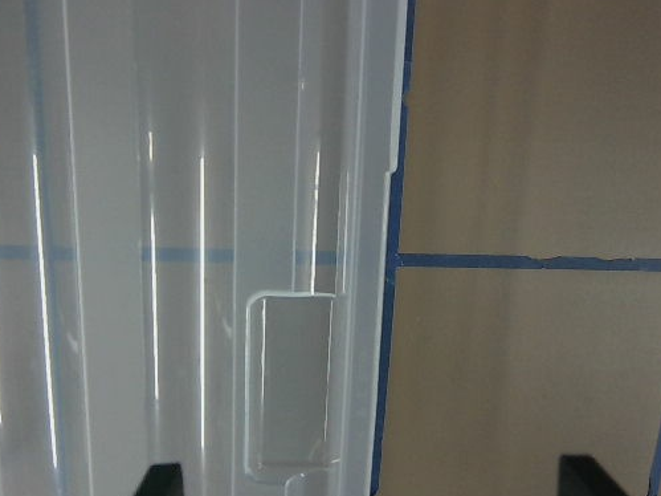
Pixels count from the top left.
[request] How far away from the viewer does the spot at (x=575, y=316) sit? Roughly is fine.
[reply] 47 cm
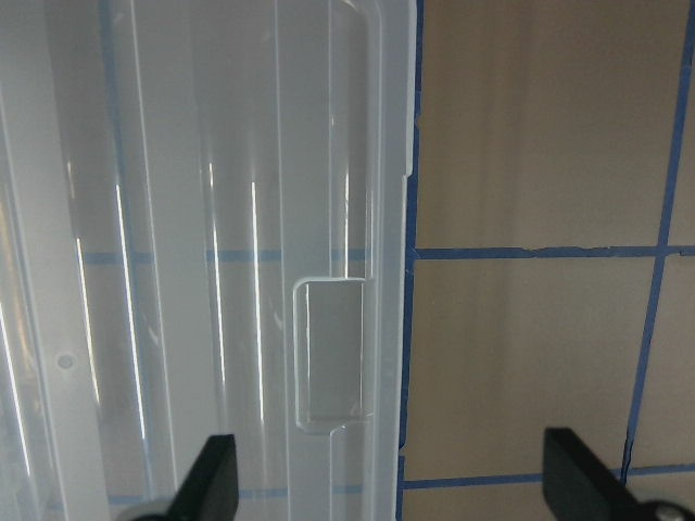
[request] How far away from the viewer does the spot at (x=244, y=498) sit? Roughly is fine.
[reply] 49 cm
